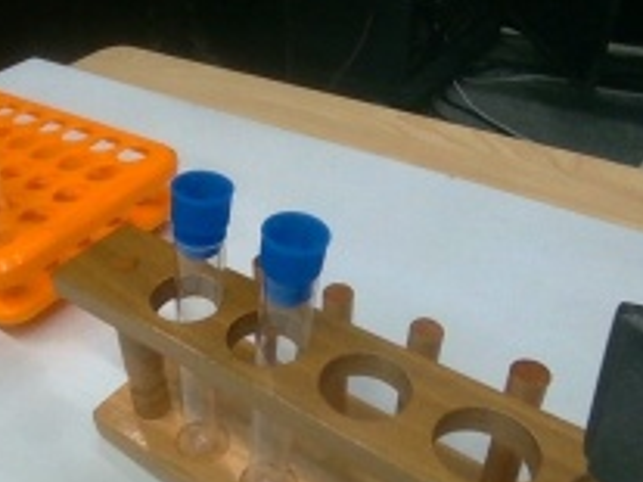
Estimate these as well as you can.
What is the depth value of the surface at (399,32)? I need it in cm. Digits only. 160.1
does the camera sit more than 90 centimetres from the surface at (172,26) yes
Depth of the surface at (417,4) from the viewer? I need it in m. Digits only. 1.660
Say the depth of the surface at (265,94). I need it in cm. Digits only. 55.4
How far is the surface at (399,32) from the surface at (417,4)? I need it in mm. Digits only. 108
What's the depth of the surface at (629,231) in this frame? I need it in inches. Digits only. 14.6
